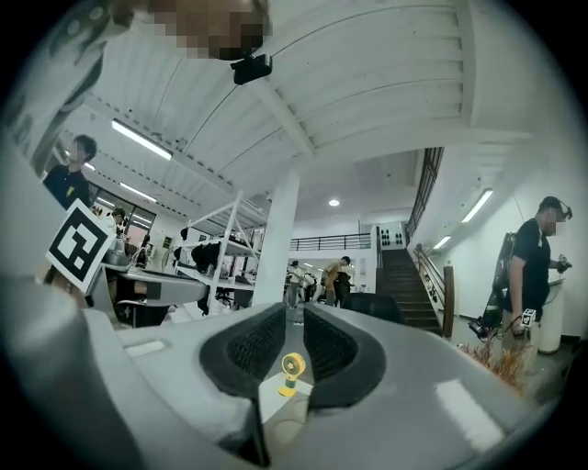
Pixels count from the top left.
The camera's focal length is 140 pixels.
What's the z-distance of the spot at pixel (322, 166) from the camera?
About 66.4 inches.

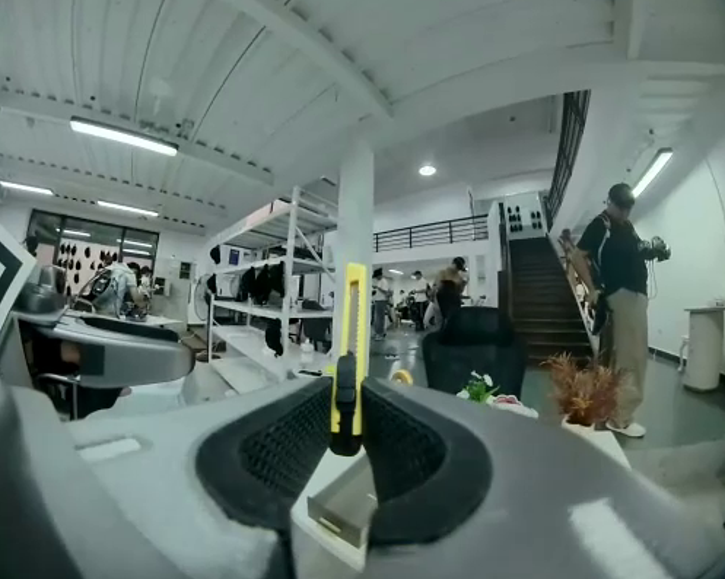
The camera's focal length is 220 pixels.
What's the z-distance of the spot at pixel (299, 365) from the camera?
About 58.7 inches.

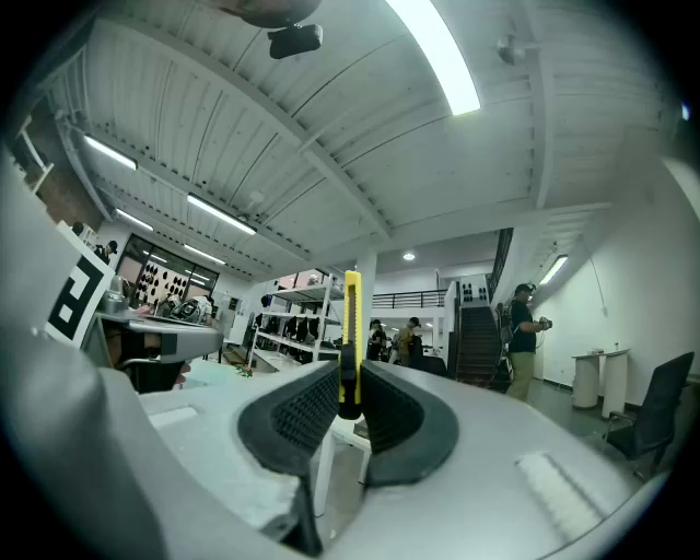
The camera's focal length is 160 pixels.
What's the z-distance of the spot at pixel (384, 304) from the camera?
About 308.2 inches.

